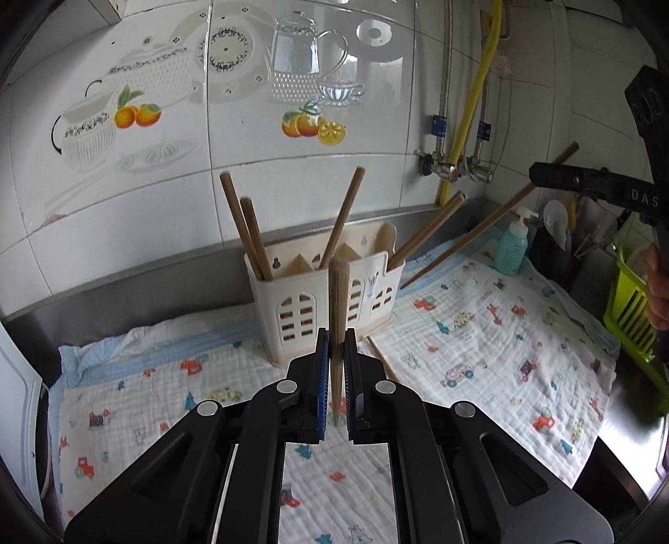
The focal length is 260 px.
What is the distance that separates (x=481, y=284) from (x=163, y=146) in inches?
23.29

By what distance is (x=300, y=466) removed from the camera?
0.206 meters

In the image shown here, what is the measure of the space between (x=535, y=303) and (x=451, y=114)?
0.431m

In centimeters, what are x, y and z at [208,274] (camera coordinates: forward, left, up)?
(33.2, 18.1, -0.6)

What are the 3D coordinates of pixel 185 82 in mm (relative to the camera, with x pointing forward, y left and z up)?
(206, 183, 225)

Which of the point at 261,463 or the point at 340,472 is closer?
the point at 261,463

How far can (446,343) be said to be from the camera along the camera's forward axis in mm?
350

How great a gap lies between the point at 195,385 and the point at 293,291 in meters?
0.187

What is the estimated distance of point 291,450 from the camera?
0.219 m

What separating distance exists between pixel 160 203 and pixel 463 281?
1.765ft

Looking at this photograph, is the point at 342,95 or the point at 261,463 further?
the point at 342,95

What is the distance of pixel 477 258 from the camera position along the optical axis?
55.8 centimetres

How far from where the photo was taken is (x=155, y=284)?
29.5 centimetres

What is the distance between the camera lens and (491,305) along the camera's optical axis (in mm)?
417

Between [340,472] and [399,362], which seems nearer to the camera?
[340,472]

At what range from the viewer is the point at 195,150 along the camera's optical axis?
10.34 inches

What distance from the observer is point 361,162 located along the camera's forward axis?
39.4 cm

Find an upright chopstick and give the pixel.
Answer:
(338, 309)
